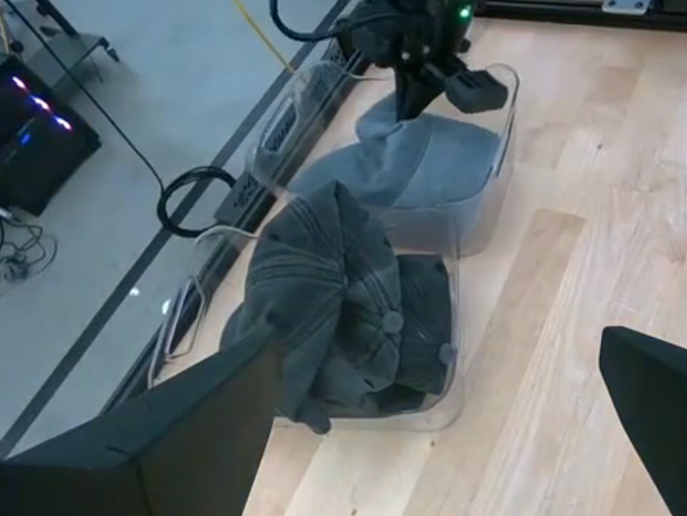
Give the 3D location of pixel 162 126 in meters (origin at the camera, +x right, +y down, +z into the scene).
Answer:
(-0.807, -0.594, 2.307)

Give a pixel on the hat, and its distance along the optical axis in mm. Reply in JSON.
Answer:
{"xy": [407, 167], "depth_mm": 502}

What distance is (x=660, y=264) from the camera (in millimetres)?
423

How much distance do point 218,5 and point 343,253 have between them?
9.109ft

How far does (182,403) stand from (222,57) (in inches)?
103.49

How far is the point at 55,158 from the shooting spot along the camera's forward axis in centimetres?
227.9

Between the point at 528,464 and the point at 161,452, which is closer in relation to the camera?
the point at 161,452

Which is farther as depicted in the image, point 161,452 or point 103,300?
point 103,300

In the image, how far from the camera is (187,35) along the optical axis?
2656 mm

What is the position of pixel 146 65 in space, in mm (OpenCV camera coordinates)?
(-1011, -995, 2641)

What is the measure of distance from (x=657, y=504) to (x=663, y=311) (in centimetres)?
15.5

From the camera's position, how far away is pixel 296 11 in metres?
2.468

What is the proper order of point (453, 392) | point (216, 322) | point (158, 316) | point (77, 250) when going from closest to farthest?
1. point (453, 392)
2. point (216, 322)
3. point (158, 316)
4. point (77, 250)

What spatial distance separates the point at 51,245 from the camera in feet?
6.990

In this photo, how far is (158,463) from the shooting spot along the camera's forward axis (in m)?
0.064

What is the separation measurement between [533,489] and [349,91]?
53.7 cm

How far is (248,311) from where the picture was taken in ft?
1.252

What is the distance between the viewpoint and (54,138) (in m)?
2.250
